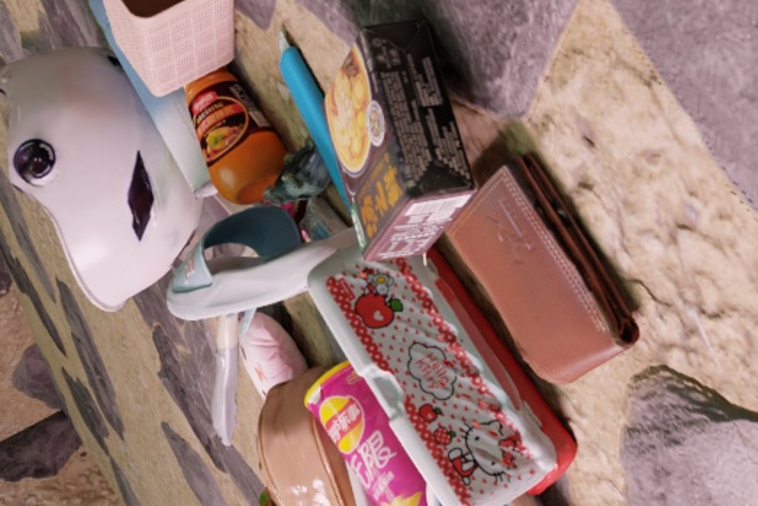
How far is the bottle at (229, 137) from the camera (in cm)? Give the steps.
Edges: (200, 77), (262, 202)
Physical size parallel to the image plane ≈ 11.6 cm
Size in pixels = √((262 - 200)² + (202 - 77)²) = 140 px
Focal length ≈ 1330 px
Distance from the camera = focal length × physical size / size in pixels = 1330 × 11.6 / 140 = 110.2 cm
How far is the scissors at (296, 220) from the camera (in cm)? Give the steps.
Edges: (273, 205), (275, 317)
Physical size parallel to the image plane ≈ 9.8 cm
Size in pixels = √((275 - 273)² + (317 - 205)²) = 112 px
Distance from the camera = focal length × physical size / size in pixels = 1330 × 9.8 / 112 = 116.4 cm
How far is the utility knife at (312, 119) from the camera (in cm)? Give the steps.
Edges: (280, 51), (347, 194)
Physical size parallel to the image plane ≈ 11.6 cm
Size in pixels = √((347 - 280)² + (194 - 51)²) = 158 px
Distance from the camera = focal length × physical size / size in pixels = 1330 × 11.6 / 158 = 97.6 cm
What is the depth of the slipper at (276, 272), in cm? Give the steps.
Edges: (166, 291), (354, 231)
Physical size parallel to the image plane ≈ 15.4 cm
Size in pixels = √((354 - 166)² + (291 - 231)²) = 197 px
Distance from the camera = focal length × physical size / size in pixels = 1330 × 15.4 / 197 = 104.0 cm
